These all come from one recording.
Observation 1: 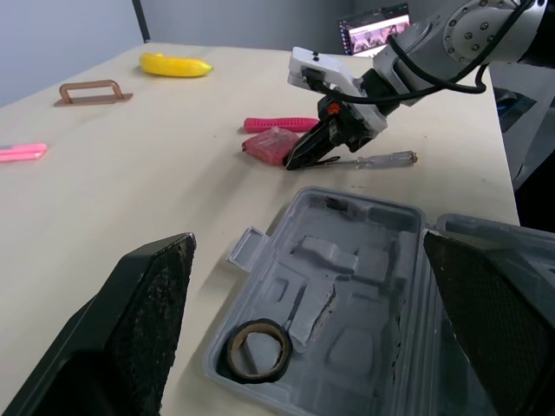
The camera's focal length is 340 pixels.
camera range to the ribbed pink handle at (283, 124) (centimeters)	45.9
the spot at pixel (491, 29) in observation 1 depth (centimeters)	25.6
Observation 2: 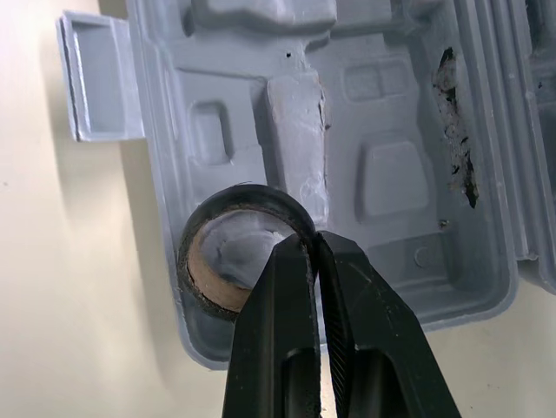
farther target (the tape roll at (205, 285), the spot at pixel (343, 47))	spot at pixel (343, 47)
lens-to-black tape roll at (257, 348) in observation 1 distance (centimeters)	21.9
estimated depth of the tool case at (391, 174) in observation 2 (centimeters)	12.8
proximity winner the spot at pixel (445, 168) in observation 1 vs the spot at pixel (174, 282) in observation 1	spot at pixel (174, 282) in observation 1
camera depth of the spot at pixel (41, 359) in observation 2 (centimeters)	12.8
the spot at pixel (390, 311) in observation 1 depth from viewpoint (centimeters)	23.7
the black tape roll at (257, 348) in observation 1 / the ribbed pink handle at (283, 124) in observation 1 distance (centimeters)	31.5
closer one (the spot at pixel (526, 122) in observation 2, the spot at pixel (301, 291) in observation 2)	spot at pixel (301, 291) in observation 2
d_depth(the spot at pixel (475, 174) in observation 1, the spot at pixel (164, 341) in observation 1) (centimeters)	29.0
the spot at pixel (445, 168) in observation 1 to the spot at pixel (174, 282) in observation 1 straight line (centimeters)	36.6
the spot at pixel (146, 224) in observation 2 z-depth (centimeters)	12.7
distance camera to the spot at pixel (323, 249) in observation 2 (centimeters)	8.5
